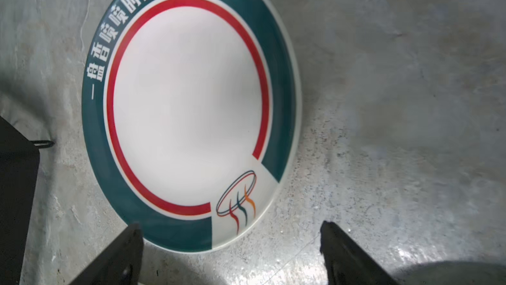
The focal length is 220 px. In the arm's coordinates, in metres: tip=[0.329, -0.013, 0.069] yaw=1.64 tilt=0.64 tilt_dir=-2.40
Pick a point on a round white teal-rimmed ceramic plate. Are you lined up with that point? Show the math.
Round white teal-rimmed ceramic plate: pixel (192, 86)
Spot straight below the gripper: (259, 199)
Offset right in the picture: about -0.065 m
Offset up in the picture: about 0.072 m
Picture right, in the arm's axes = (cos(yaw), sin(yaw)) = (cos(1.64), sin(1.64)) = (-0.069, 0.998)
Picture up, in the arm's axes = (-sin(yaw), cos(yaw)) = (-0.998, -0.069)
Move = offset right * picture right + offset up * picture up = -0.065 * (-0.069, 0.998) + 0.072 * (-0.998, -0.069) = (-0.067, -0.070) m
Target = tip + move = (0.329, -0.013) + (-0.067, -0.070) = (0.262, -0.083) m
Distance to move = sqrt((-0.067)^2 + (-0.070)^2) = 0.097 m
Lined up (within 0.02 m)? 0.097 >= 0.02, so no
